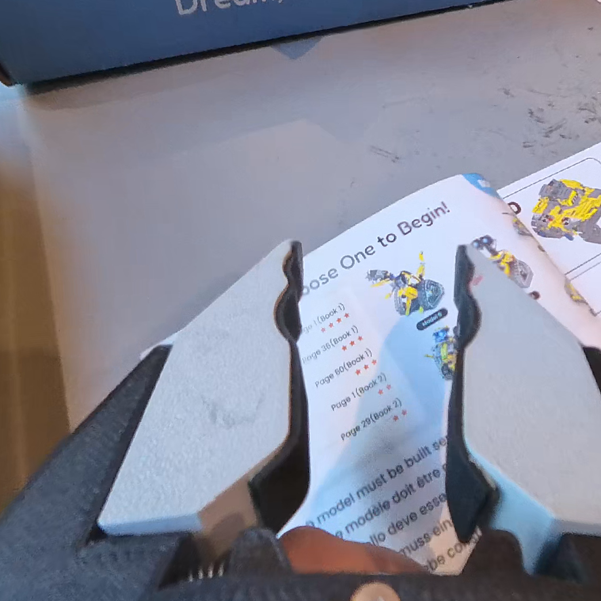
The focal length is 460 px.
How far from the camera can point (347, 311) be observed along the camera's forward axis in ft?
0.59

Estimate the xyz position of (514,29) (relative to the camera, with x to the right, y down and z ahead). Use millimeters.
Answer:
(135, -171, 267)

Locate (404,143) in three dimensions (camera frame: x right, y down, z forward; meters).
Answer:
(0.055, -0.081, 0.231)

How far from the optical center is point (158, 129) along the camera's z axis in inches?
9.35

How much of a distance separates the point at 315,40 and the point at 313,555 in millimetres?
256

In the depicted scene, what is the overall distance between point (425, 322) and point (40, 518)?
12.9cm

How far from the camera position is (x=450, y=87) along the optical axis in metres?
0.25

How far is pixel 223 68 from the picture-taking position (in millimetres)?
255

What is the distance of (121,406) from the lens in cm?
8.6

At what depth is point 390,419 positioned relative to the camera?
0.537ft

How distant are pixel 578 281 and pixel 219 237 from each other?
0.532ft

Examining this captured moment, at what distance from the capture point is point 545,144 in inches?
8.99

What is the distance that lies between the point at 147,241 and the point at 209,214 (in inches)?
1.09

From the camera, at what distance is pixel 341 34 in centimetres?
26.6

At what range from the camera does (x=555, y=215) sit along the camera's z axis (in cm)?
20.7

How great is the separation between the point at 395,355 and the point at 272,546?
115mm

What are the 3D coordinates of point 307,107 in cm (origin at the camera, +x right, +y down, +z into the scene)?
(0.6, -10.1, 24.2)
